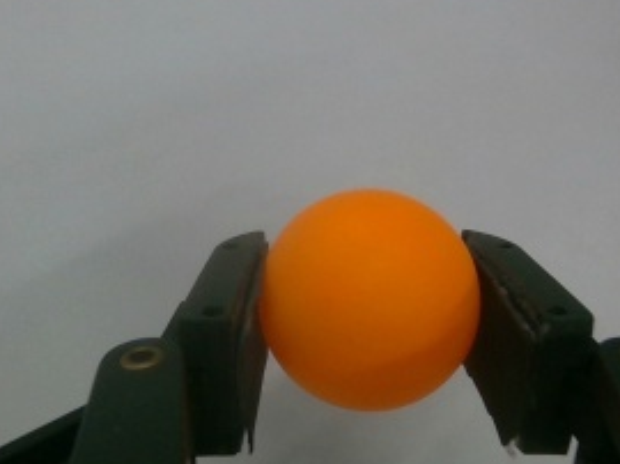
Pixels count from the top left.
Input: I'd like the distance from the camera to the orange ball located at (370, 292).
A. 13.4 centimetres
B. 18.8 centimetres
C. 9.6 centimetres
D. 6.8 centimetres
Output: D.
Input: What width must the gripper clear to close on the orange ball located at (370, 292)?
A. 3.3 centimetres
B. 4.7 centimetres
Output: A.
